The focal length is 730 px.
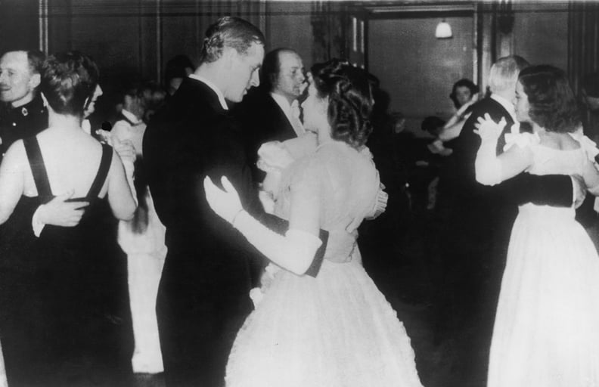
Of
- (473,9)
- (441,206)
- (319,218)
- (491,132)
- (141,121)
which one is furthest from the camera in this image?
(473,9)

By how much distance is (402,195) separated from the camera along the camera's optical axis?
16.3ft

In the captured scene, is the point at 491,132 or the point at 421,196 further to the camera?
the point at 421,196

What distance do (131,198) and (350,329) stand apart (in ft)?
2.70

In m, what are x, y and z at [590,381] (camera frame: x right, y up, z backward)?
(1.02, -0.66, -2.57)

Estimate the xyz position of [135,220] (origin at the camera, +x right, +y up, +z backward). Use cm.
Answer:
(-79, -13, -348)

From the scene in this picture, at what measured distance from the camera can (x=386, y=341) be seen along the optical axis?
209 cm

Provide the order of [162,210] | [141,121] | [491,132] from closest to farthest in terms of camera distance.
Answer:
[162,210], [491,132], [141,121]

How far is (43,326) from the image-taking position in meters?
2.26

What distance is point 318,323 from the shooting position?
6.63 ft

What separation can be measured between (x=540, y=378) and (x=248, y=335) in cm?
116

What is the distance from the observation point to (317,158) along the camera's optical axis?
78.4 inches

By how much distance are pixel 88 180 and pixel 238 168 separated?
48 cm

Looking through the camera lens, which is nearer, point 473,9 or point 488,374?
point 488,374

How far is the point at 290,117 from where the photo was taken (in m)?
3.42

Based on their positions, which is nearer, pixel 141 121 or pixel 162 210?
pixel 162 210

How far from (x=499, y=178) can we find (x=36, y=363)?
1674mm

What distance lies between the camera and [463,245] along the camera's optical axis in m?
3.38

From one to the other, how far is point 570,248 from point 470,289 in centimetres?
89

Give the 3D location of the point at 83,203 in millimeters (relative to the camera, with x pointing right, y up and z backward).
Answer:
(-651, -31, -2199)

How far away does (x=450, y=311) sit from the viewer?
3.68 meters

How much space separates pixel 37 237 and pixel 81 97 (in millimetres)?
442

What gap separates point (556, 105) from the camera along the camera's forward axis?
261 centimetres
